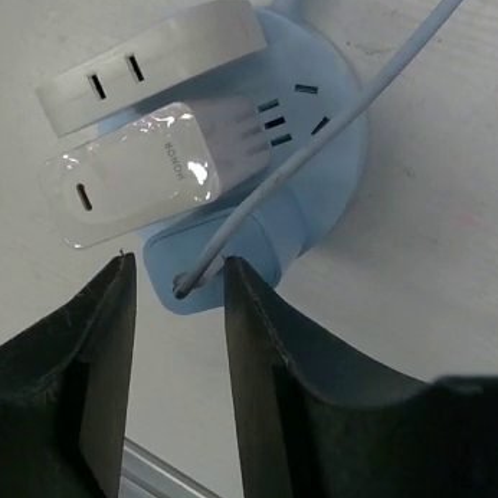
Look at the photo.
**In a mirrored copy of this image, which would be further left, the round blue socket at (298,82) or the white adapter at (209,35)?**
the round blue socket

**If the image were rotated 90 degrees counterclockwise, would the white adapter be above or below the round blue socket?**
below

